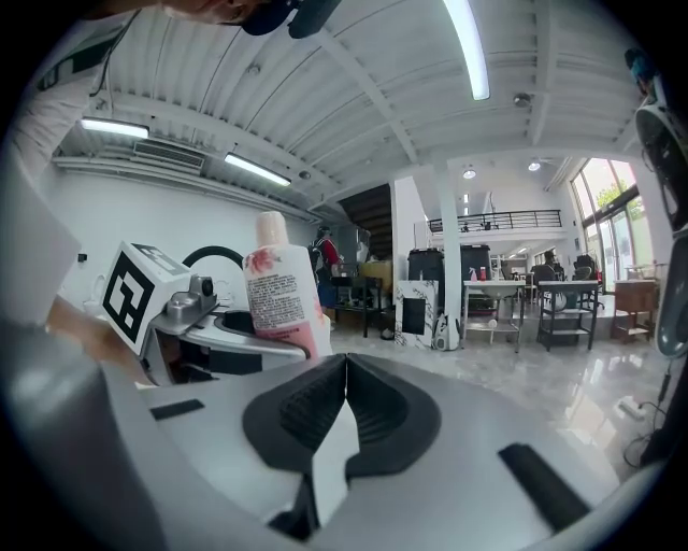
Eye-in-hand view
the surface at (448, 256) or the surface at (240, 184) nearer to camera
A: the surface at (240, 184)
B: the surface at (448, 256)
B
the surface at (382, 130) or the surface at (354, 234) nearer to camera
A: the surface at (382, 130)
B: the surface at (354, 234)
A
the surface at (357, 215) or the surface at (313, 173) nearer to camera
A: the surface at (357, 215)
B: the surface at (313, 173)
B
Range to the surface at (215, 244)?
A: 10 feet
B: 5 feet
A
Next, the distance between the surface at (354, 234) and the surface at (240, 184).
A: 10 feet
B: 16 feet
A
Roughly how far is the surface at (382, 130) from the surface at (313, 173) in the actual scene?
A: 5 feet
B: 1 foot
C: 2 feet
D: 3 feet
A
